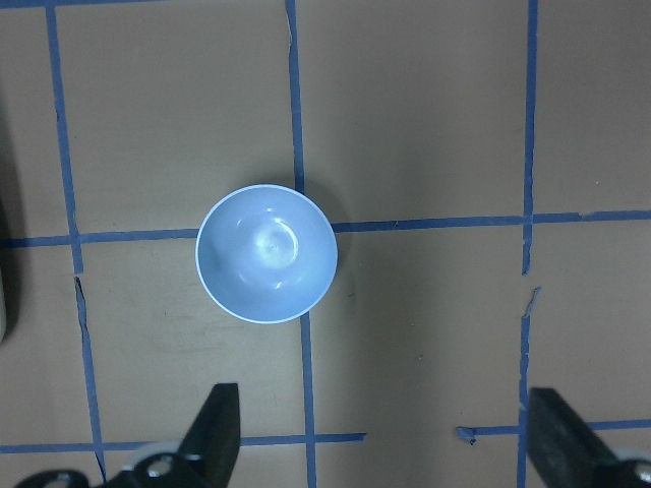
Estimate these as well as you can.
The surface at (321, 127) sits 487 mm from the camera.
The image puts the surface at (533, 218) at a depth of 498 mm.
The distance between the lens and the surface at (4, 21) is 470 mm.
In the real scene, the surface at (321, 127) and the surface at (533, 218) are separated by 242 mm, point to point.
